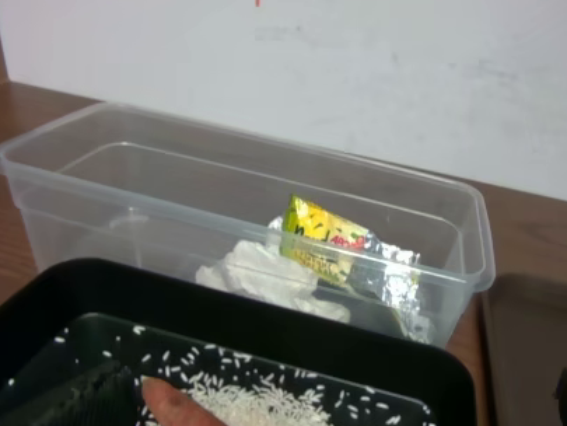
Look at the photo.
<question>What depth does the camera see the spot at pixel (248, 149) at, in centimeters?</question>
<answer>39.3 cm</answer>
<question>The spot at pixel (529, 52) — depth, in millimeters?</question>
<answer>497 mm</answer>
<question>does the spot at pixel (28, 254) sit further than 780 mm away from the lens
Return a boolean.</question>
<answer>false</answer>
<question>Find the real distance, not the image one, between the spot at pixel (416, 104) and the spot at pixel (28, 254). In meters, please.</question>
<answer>0.440 m</answer>
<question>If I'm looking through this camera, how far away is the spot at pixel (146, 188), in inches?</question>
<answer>17.1 in</answer>
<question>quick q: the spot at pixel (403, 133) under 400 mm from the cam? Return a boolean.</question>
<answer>false</answer>
